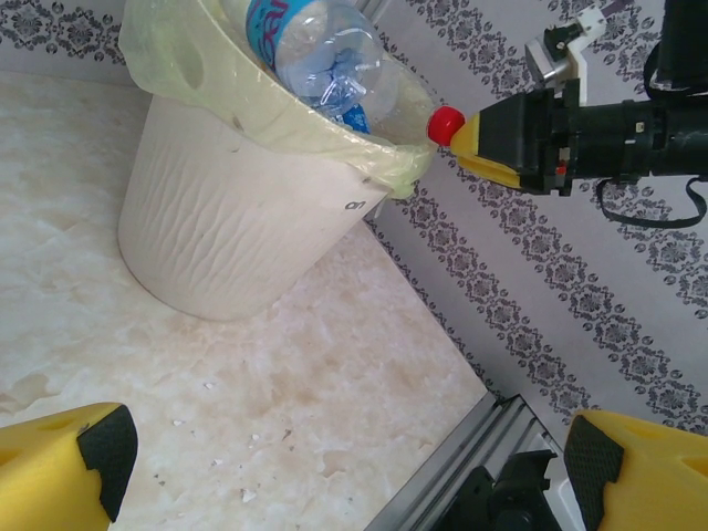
distance camera pixel <319, 303>
Answer in cm.
Answer: 63.3 cm.
distance camera the pale yellow bag at pixel <166, 66>
Answer in cm.
Answer: 32.5 cm.
distance camera pixel <394, 372>
Answer in cm.
Answer: 63.7 cm.
distance camera pixel <524, 313>
Answer in cm.
Answer: 75.6 cm.
distance camera pixel <680, 186>
Answer in cm.
Answer: 58.9 cm.
